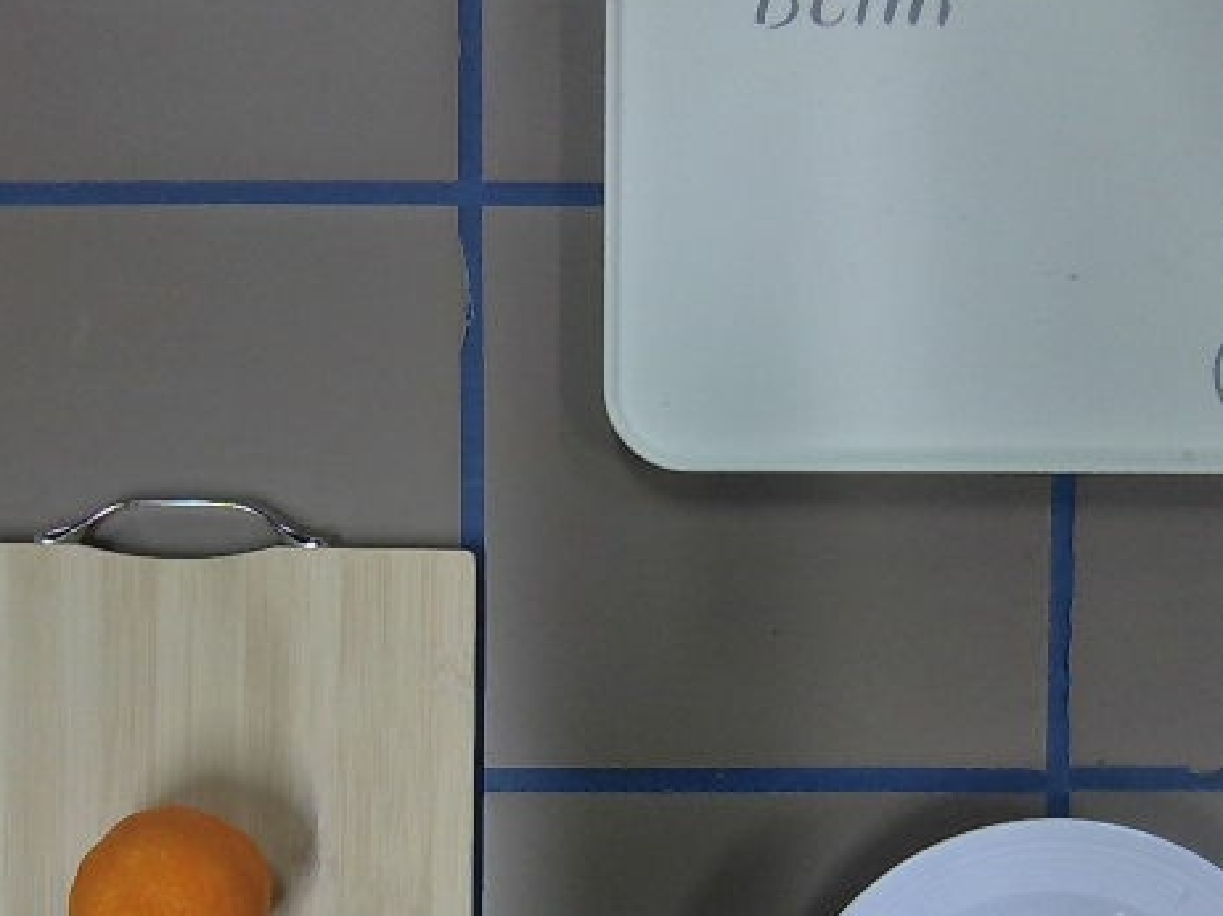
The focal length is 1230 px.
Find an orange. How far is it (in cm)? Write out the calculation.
Location: (168, 914)
Edge pixels: (70, 910), (268, 910)
Size in the image = 268 - 70 = 198 px
Real size ~ 6.9 cm
Depth = focal length * real size / size in the image = 1230 * 6.9 / 198 = 42.9 cm
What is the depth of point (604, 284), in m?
0.500
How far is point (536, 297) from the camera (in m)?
0.501
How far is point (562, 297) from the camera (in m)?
0.501
